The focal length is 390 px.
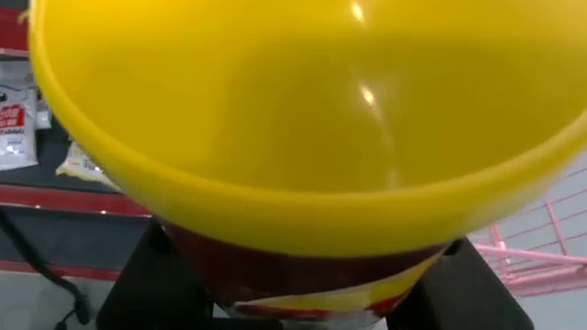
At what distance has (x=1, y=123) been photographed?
2.155ft

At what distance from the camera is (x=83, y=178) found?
2.174 feet

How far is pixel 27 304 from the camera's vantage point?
3.205ft

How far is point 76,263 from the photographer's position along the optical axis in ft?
3.215

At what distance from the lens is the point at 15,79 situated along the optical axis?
688 mm

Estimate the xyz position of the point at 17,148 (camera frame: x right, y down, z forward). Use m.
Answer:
(-0.498, -0.029, 0.657)

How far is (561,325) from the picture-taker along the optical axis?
1.192 m

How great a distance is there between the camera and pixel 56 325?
3.183 feet

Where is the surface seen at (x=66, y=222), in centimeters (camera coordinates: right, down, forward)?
(-61.8, 15.9, 101.3)

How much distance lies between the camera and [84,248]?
99.6cm
